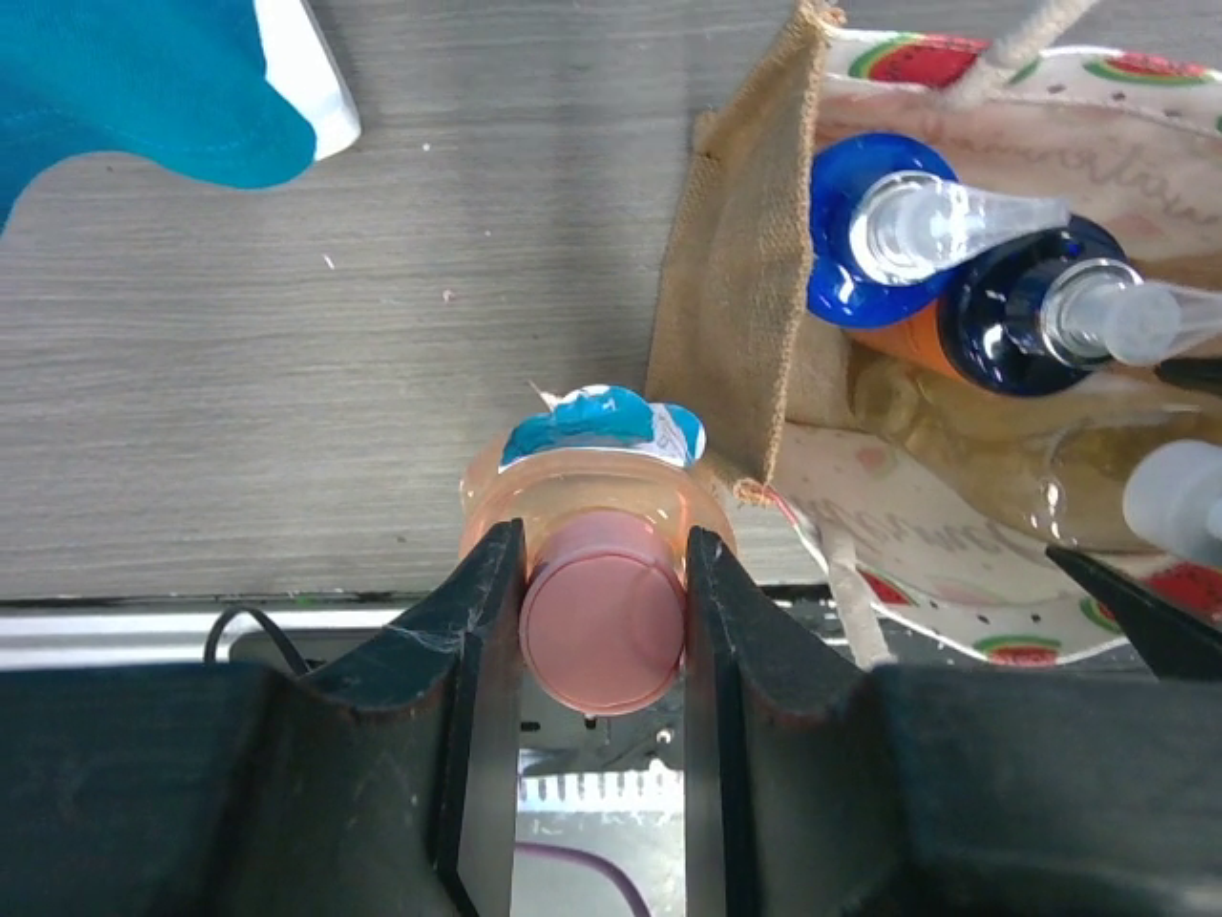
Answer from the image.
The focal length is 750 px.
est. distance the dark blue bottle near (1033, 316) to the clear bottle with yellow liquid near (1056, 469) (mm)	59
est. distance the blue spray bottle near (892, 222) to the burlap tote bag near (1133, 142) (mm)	142
